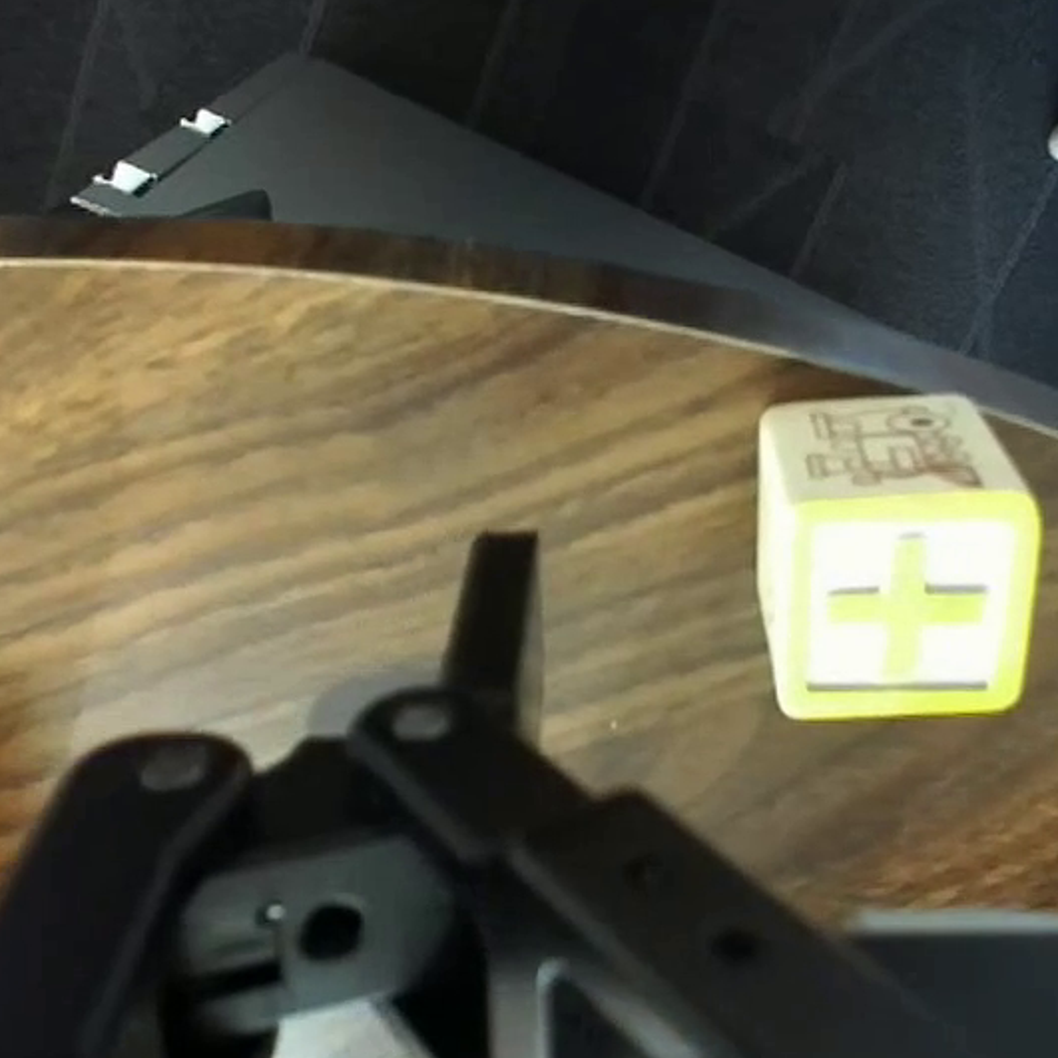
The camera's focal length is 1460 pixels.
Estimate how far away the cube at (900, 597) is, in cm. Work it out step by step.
Actual size ~ 4.0 cm
Opposite edges: (893, 396), (905, 713)
Size in the image = sqrt((905 - 893)**2 + (713 - 396)**2) = 317 px
Depth = focal length * actual size / size in the image = 1460 * 4.0 / 317 = 18.4 cm
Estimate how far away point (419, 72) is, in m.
1.205
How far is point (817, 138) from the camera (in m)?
1.229
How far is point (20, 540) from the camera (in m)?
0.202
